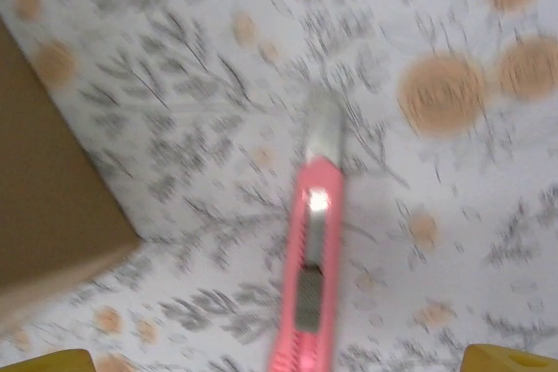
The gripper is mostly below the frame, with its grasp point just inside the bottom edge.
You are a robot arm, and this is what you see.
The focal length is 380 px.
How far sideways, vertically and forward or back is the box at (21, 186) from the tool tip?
The box at (21, 186) is 11.4 cm to the left, 1.6 cm up and 9.1 cm forward.

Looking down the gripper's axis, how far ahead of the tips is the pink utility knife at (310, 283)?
About 9.6 cm along the axis.

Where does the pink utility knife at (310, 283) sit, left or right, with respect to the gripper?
Confirmed: right.

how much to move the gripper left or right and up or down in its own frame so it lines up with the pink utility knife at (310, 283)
The in-plane displacement from the gripper axis to the pink utility knife at (310, 283) amounts to 1.8 cm to the right and 4.0 cm down.

